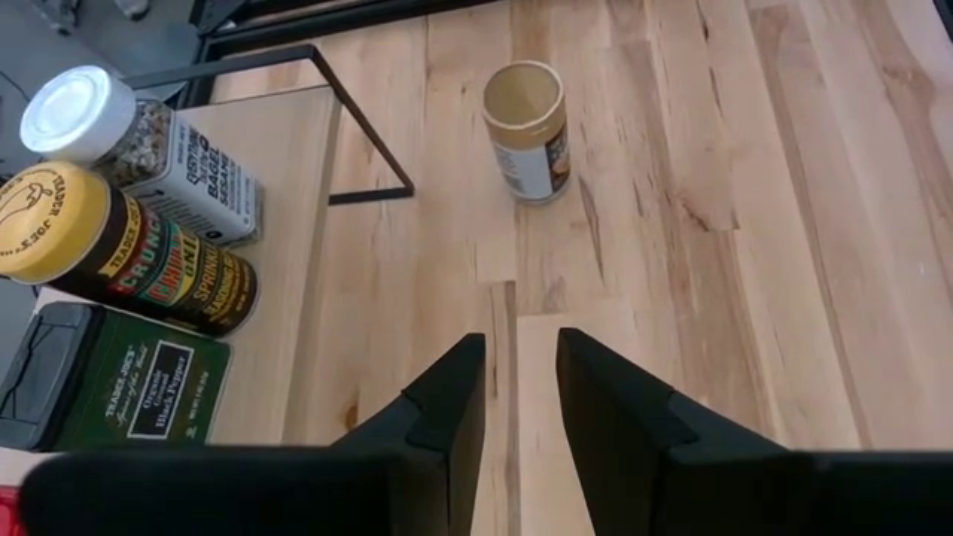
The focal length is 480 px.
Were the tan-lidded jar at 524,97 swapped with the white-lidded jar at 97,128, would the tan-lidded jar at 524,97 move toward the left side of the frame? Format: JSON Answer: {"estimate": "yes"}
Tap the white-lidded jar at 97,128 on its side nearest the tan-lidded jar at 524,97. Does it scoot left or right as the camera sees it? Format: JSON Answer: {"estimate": "left"}
